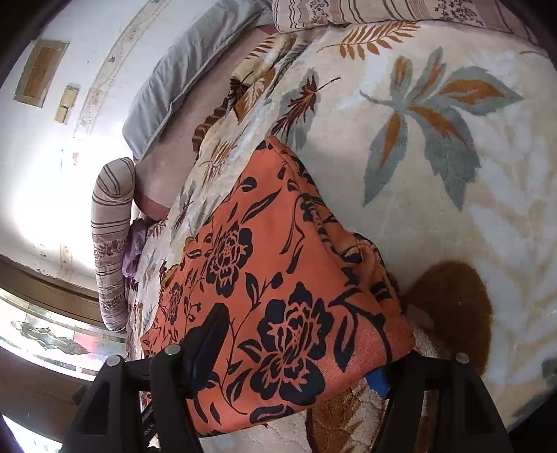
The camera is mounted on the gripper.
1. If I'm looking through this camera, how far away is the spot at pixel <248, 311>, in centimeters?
14.8
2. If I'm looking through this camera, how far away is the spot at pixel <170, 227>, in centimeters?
57.7
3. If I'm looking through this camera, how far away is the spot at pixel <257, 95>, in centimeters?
43.9
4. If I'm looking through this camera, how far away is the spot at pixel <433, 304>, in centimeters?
8.1
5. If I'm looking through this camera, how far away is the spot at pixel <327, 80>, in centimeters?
23.4
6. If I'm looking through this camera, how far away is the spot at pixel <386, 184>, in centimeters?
12.7
